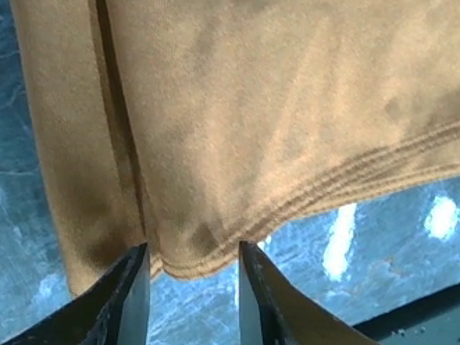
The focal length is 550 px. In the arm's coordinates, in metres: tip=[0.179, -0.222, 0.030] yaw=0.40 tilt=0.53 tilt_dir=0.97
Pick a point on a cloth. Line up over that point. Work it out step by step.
Cloth: pixel (268, 39)
Spot straight below the gripper: (164, 218)
Offset right in the image ≈ 0.034 m
Offset up in the image ≈ 0.049 m
Image right, in the arm's axes = (cos(yaw), sin(yaw)) = (cos(0.40), sin(0.40)) = (0.921, 0.389)
Image up, in the arm's axes = (-sin(yaw), cos(yaw)) = (-0.389, 0.921)
Move = offset right × image right + offset up × image up = 0.034 × (0.921, 0.389) + 0.049 × (-0.389, 0.921) = (0.012, 0.058) m
Goal = tip + move = (0.179, -0.222) + (0.012, 0.058) = (0.191, -0.164) m
Length of the move = √(0.012² + 0.058²) = 0.059 m
Lined up to begin with (within 0.02 m)? 0.059 ≥ 0.02, so no
